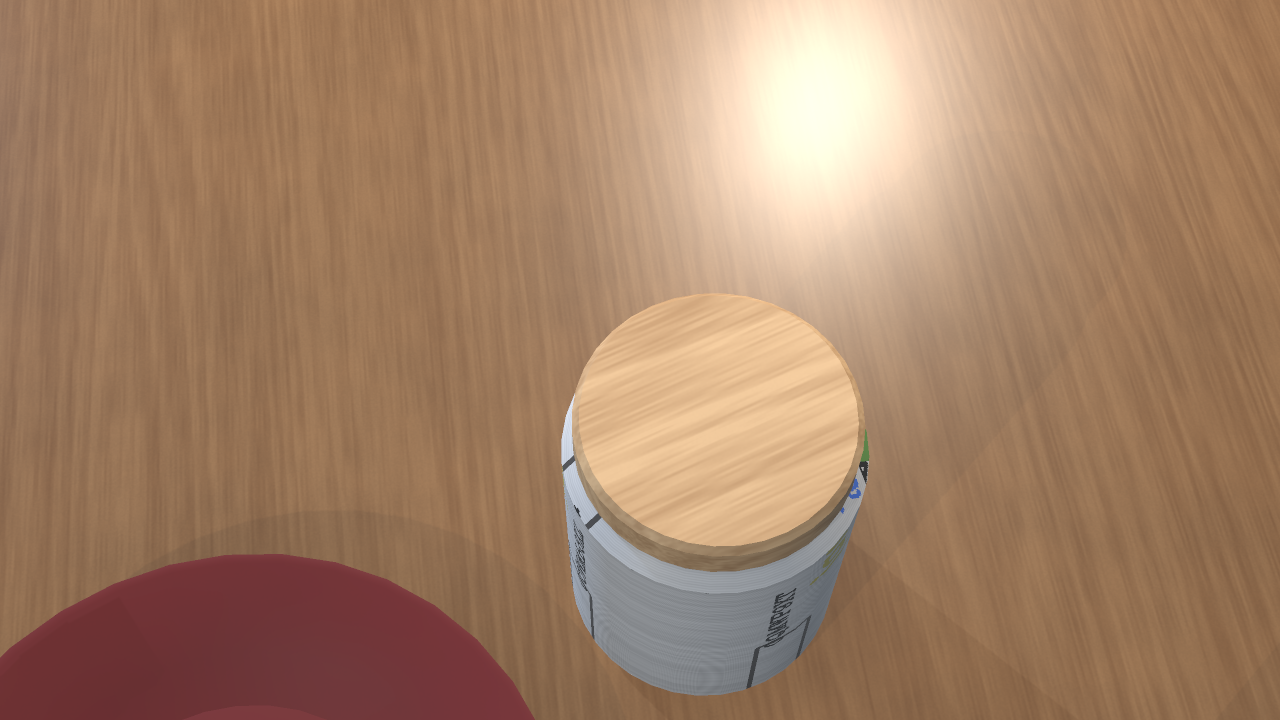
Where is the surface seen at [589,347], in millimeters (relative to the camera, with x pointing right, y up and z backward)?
(-18, 5, -574)

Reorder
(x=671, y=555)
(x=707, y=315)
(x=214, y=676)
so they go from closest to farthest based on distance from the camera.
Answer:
1. (x=671, y=555)
2. (x=707, y=315)
3. (x=214, y=676)

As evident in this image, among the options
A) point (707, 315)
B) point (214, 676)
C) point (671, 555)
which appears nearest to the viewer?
point (671, 555)

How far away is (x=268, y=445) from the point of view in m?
0.554

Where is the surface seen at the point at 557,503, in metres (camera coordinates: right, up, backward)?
(-0.028, -0.049, -0.544)

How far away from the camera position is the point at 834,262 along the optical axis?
1.941 ft

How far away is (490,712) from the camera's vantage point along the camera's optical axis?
1.607ft

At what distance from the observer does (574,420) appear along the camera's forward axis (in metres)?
0.428

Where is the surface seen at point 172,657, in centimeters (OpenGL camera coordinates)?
(-14.9, -9.5, -50.6)

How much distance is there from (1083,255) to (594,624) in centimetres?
23.7

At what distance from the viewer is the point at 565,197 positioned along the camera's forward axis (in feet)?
1.984

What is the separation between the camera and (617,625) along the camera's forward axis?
1.566 feet

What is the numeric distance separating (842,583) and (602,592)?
103 millimetres

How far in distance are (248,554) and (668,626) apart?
14.5 centimetres

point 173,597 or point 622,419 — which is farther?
point 173,597

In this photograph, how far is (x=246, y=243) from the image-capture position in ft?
1.949

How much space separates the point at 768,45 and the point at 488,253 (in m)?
0.147

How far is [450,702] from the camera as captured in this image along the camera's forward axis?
49.5cm

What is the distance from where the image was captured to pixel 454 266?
23.22 inches

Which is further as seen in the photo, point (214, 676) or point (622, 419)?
point (214, 676)

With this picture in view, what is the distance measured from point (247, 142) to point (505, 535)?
0.195 m

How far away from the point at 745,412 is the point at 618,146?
21.5 centimetres
